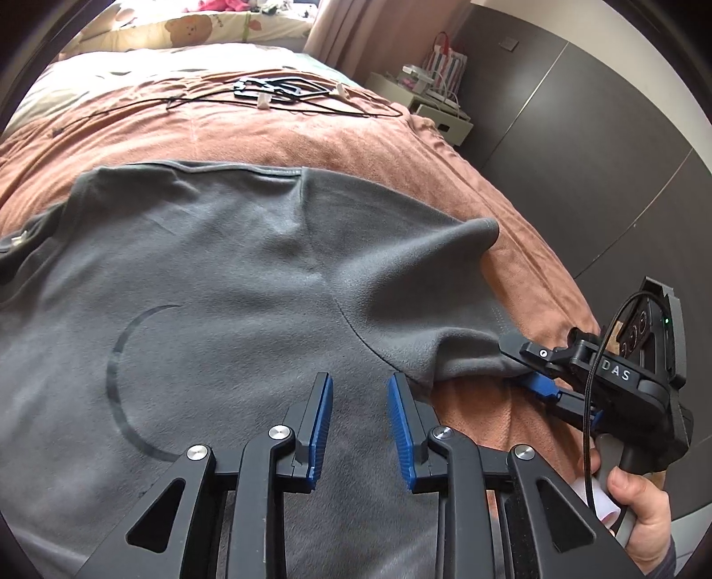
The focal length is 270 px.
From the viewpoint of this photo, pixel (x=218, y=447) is 110 mm away.
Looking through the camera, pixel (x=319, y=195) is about 210 mm away.
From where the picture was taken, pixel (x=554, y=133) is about 786 mm away.
